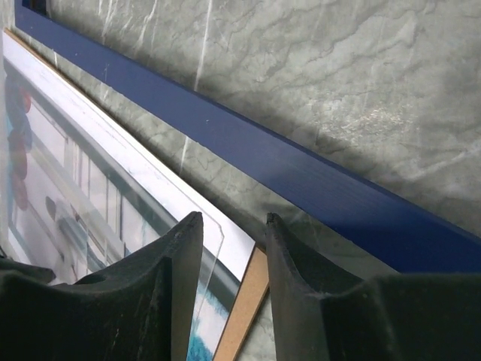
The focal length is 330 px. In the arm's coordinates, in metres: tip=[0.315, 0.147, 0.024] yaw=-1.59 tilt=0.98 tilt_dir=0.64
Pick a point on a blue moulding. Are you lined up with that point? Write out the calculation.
Blue moulding: pixel (416, 242)
Spot straight below the gripper: (255, 213)
Offset right in the image ~ 0.077 m
Offset up in the image ~ 0.008 m, ignoring height (the point only appears below the landing spot because of the viewpoint)
Image right, in the arm's axes = (cos(yaw), sin(yaw)) = (cos(-1.59), sin(-1.59)) = (-0.019, -1.000)
Image up, in the arm's axes = (-sin(yaw), cos(yaw)) = (1.000, -0.019)
Move = offset right * image right + offset up * image up = 0.077 * (-0.019, -1.000) + 0.008 * (1.000, -0.019) = (0.007, -0.077) m
New position = tip + move = (0.315, 0.147) + (0.007, -0.077) = (0.322, 0.070) m
Length of the move = sqrt(0.007**2 + (-0.077)**2) = 0.077 m
Lined up (within 0.02 m)? 0.077 >= 0.02, so no
